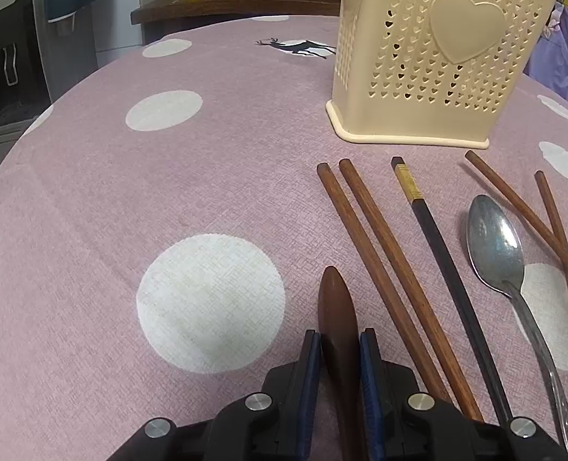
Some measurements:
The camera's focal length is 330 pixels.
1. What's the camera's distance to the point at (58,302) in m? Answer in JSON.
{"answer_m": 0.138}
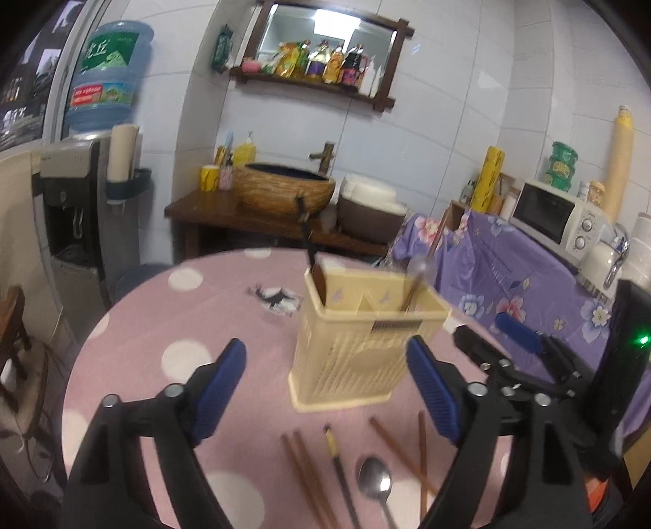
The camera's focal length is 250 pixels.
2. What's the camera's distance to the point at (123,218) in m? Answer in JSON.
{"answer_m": 0.653}
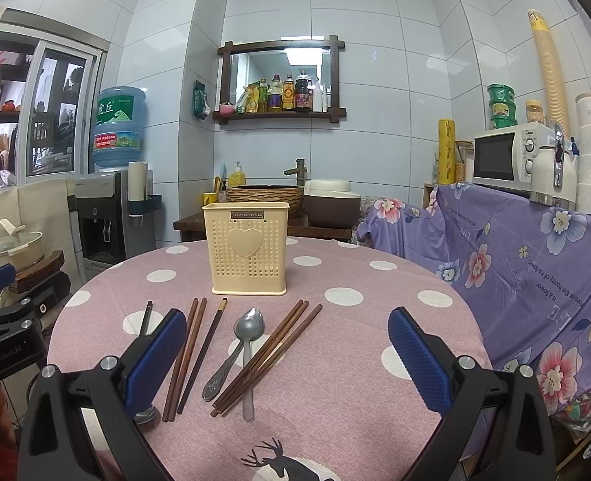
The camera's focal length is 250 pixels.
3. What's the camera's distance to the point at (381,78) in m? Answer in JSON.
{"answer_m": 1.201}
